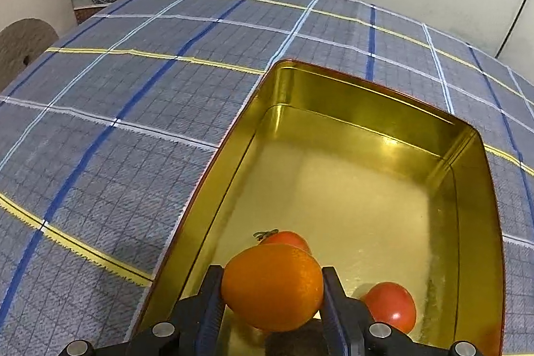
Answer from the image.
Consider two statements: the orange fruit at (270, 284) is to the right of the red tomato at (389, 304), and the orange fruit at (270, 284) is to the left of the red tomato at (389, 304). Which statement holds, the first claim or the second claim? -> the second claim
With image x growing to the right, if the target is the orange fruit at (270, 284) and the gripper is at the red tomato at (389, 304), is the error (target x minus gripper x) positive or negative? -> negative
